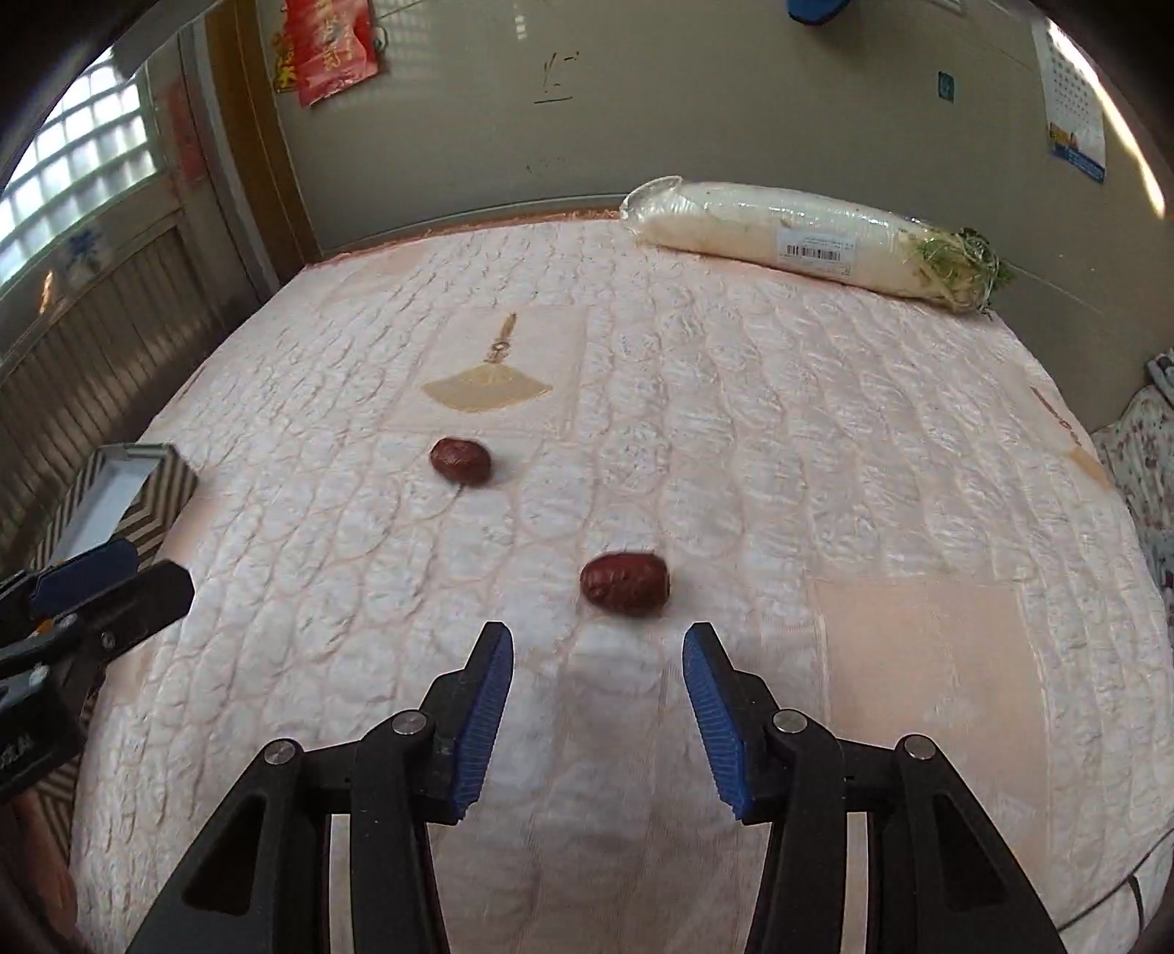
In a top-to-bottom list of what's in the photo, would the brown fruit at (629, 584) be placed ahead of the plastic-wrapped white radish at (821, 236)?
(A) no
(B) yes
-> (A)
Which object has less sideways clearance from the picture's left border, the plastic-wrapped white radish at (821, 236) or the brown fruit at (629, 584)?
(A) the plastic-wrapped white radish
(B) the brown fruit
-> (B)
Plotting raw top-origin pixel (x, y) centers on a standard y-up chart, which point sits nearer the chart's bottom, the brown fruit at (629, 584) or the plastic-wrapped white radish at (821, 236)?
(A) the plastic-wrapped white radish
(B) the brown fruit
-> (A)
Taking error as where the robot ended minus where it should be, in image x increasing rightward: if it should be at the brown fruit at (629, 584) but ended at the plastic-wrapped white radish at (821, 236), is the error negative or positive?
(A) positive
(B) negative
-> (A)
